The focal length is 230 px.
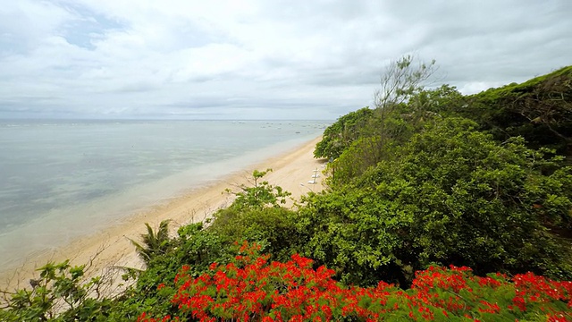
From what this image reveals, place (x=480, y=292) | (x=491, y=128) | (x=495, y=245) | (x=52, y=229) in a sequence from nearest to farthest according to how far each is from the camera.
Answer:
(x=480, y=292)
(x=495, y=245)
(x=491, y=128)
(x=52, y=229)

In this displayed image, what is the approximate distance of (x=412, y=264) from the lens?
517 cm

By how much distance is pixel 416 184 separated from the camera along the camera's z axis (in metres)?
6.13

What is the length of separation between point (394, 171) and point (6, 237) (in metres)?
18.4

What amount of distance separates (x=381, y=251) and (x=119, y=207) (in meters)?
16.7

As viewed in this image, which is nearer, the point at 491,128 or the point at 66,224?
the point at 491,128

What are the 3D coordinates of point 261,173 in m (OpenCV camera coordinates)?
(-1.00, 0.52, 9.31)

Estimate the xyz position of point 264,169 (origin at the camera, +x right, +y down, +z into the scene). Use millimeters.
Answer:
(-2321, 938, 25406)

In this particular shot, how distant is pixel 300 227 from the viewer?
6109 mm

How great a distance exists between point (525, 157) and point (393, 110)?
265 inches

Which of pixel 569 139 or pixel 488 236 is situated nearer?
pixel 488 236

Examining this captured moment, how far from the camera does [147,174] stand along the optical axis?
23344 millimetres

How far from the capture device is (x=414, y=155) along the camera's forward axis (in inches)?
289

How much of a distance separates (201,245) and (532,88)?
12.9 meters

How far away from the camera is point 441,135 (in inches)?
288

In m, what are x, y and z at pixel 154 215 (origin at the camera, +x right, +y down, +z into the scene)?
(-8.20, 3.36, 14.30)

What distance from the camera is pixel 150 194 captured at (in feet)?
58.5

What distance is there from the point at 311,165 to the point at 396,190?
17.4 meters

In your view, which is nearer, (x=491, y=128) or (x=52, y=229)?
(x=491, y=128)

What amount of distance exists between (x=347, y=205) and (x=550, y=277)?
3884mm

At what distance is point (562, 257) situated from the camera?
171 inches

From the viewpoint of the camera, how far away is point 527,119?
8.60 m

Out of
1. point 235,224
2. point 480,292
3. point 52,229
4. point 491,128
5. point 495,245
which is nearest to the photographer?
point 480,292
